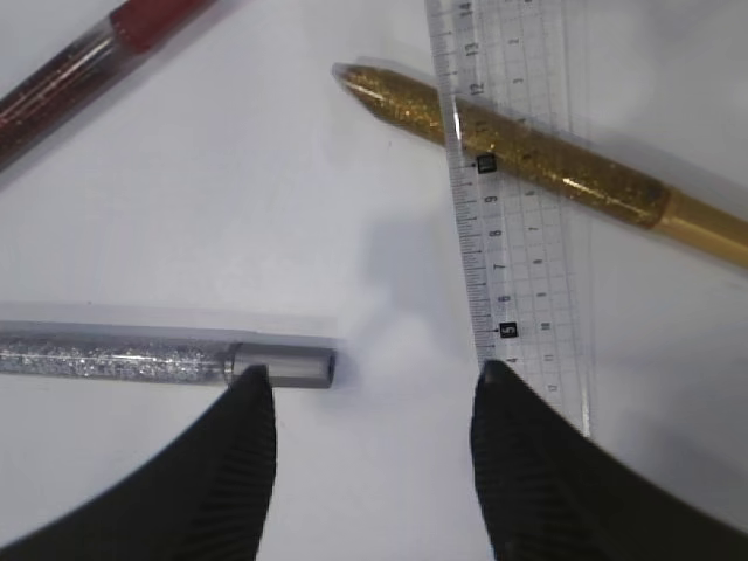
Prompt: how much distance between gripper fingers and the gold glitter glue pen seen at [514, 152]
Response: 77 mm

